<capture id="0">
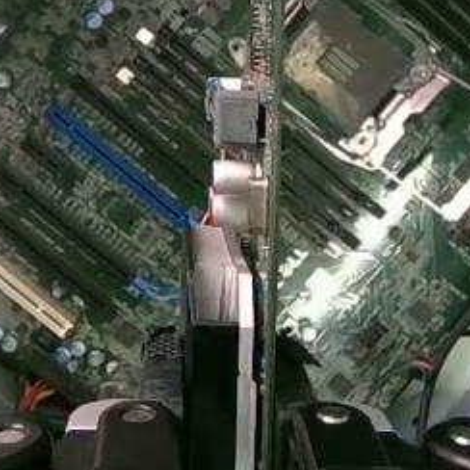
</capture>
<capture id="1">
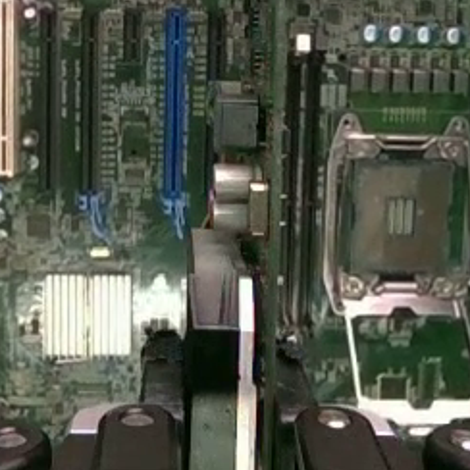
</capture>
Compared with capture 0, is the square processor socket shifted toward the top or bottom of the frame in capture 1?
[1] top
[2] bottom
[2]
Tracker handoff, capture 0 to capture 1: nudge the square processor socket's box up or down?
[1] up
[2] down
[2]
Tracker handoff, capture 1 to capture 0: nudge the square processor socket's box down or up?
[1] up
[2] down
[1]
